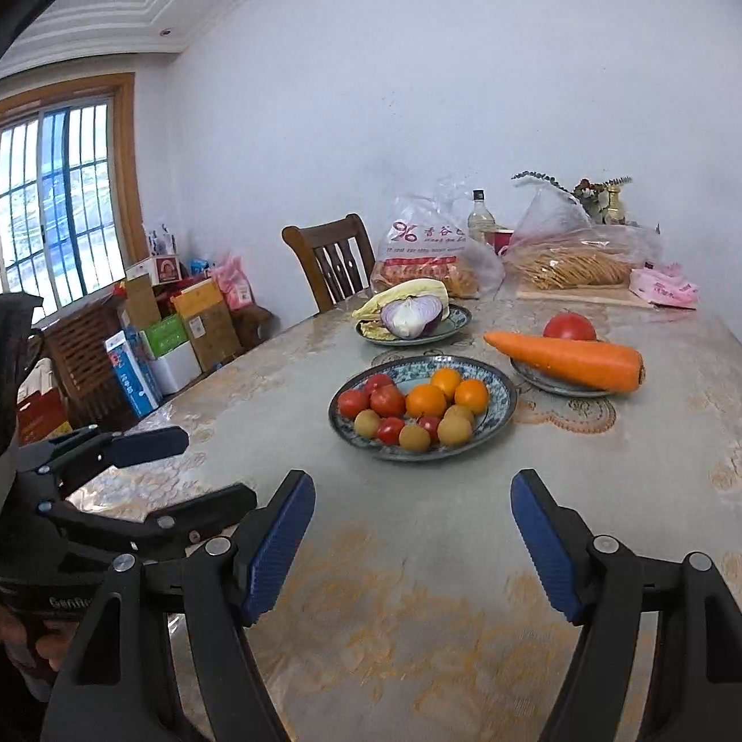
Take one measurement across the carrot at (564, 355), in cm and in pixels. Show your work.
Actual size ≈ 3.8 cm
Edge pixels: (560, 378), (567, 339)
Apparent size = √((567 − 560)² + (378 − 339)²) = 40 px
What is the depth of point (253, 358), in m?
0.53
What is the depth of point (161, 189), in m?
1.54
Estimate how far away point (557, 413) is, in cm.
31.3
